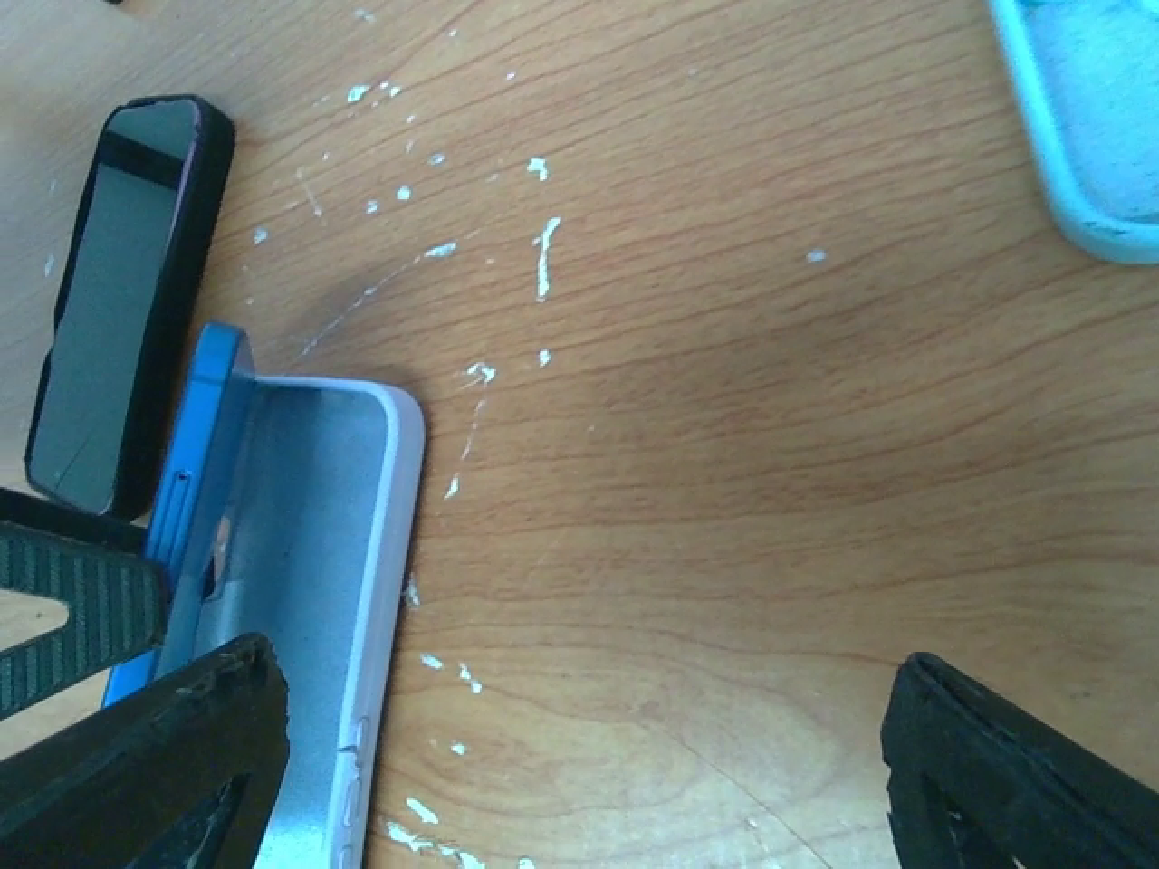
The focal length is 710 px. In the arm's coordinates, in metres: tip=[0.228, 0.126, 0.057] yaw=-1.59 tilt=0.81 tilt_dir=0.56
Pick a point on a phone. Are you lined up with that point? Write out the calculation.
Phone: at (151, 200)
Going straight down, the gripper lands at: (722, 632)
Gap right in the picture ≈ -0.195 m
Gap up in the picture ≈ 0.137 m
Picture right, in the arm's axes = (cos(yaw), sin(yaw)) = (cos(-1.59), sin(-1.59)) = (-0.019, -1.000)
Picture up, in the arm's axes = (-sin(yaw), cos(yaw)) = (1.000, -0.019)
Move = gap right × picture right + gap up × picture up = -0.195 × (-0.019, -1.000) + 0.137 × (1.000, -0.019) = (0.141, 0.192) m
Goal = tip + move = (0.228, 0.126) + (0.141, 0.192) = (0.369, 0.318) m
Length of the move = √(0.141² + 0.192²) = 0.238 m
Lined up (within 0.02 m)? 0.238 ≥ 0.02, so no
